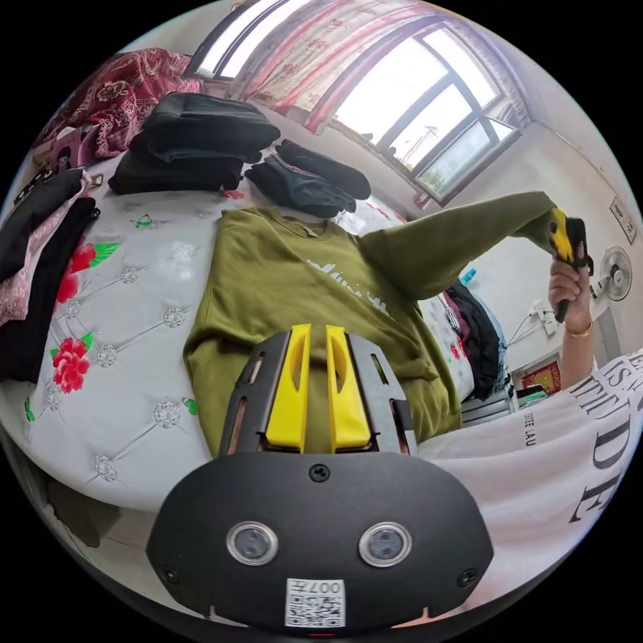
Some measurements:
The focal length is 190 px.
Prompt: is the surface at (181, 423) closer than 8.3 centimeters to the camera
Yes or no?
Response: No.

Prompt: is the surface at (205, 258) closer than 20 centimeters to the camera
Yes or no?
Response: No.

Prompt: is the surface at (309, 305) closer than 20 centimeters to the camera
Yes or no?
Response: No.

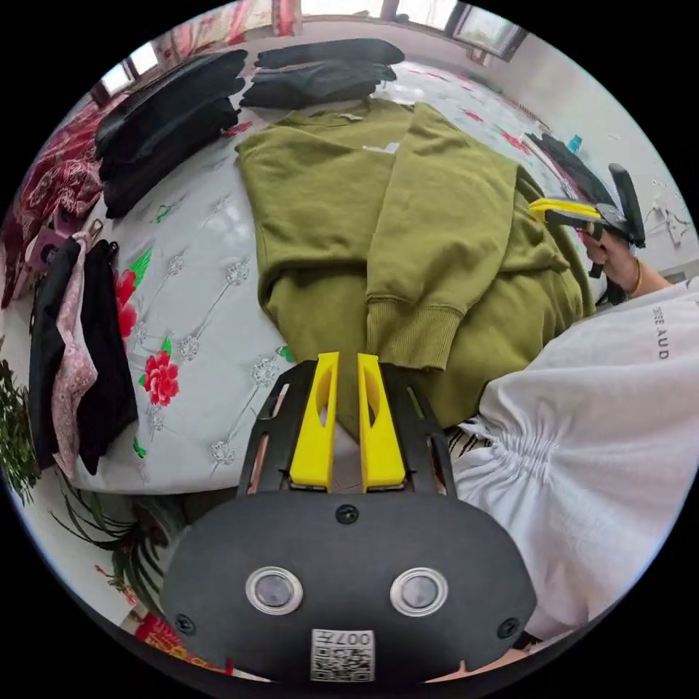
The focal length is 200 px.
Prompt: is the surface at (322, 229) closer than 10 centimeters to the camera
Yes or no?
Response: No.

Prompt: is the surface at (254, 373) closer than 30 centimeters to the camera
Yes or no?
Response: Yes.

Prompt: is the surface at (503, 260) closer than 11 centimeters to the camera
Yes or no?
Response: No.

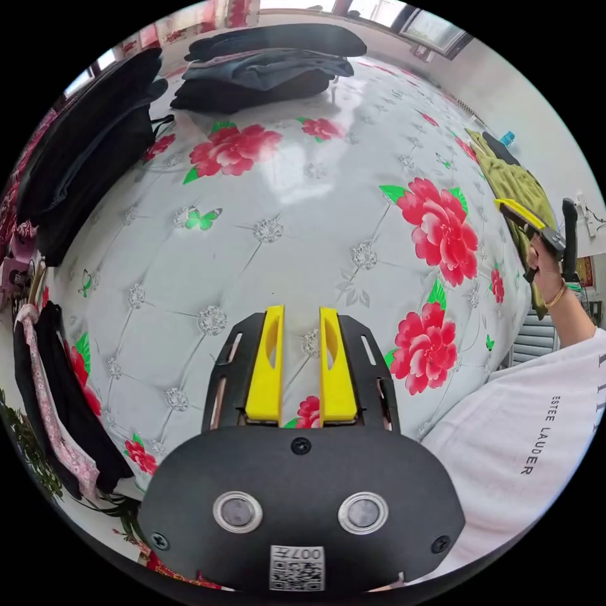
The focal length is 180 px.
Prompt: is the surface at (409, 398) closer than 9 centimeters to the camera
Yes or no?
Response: No.

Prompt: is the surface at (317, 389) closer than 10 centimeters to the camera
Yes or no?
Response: No.

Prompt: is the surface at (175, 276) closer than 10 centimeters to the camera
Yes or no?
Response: No.

